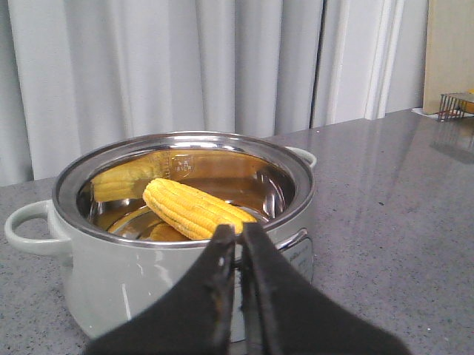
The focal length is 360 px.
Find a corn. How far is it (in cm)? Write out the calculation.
Location: (189, 210)
Edge pixels: (186, 236), (206, 193)
Apparent size = sqrt((206 - 186)^2 + (236 - 193)^2) = 47 px
Physical size ≈ 5.1 cm
Depth = focal length * physical size / apparent size = 360 * 5.1 / 47 = 39.1 cm
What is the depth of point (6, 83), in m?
0.56
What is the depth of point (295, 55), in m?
0.83
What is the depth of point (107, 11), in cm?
60.3
